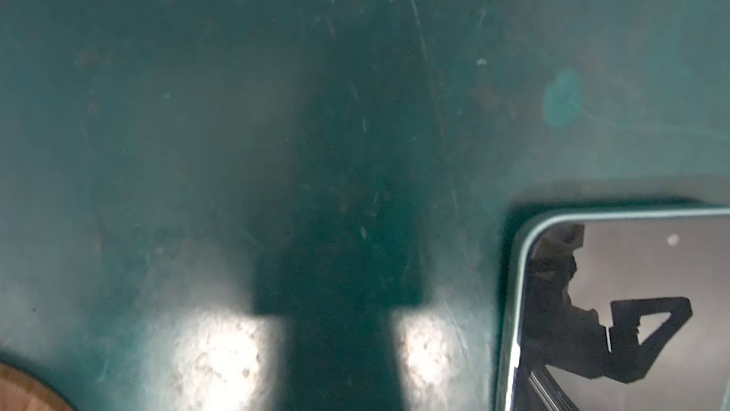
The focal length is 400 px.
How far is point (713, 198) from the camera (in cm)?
12.2
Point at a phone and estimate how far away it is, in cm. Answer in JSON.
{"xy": [633, 286], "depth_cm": 12.3}
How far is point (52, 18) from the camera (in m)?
0.106
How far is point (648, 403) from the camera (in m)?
0.133
